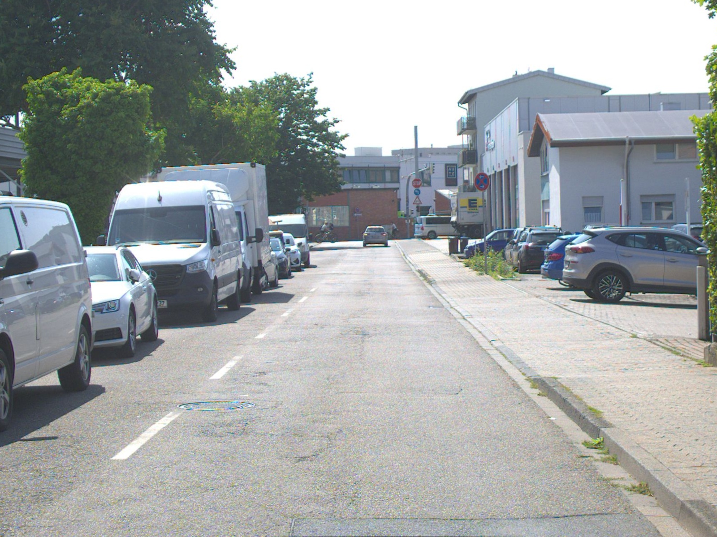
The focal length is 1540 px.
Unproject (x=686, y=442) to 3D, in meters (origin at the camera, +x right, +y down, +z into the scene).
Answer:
(2.23, 1.18, 10.39)

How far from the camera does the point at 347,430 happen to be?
39.4 feet

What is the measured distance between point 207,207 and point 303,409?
1450 cm

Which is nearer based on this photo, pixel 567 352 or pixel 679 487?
pixel 679 487

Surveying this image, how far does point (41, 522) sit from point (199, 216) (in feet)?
67.9

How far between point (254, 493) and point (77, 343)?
600 centimetres

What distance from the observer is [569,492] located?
9146mm

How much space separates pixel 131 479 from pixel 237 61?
4352 cm

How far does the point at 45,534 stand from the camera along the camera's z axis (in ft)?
26.2

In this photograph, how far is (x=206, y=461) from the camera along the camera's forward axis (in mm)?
10347

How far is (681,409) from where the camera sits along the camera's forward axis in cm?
1235

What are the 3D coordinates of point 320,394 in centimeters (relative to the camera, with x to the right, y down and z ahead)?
(-37, 120, 1476)

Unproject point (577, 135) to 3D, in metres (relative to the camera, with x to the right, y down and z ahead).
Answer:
(10.13, -6.12, 70.84)

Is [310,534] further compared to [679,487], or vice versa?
[679,487]

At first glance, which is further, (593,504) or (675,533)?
(593,504)

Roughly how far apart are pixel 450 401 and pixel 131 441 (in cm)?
389

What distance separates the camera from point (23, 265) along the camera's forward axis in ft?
41.1

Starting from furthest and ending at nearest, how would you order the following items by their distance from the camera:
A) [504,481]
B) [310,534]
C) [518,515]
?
[504,481]
[518,515]
[310,534]

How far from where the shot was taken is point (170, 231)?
28778 mm

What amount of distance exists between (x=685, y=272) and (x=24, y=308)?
2228 cm

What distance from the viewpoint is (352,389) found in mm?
15246

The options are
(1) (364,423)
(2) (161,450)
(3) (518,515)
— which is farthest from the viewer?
(1) (364,423)

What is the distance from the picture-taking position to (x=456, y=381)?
1634 cm
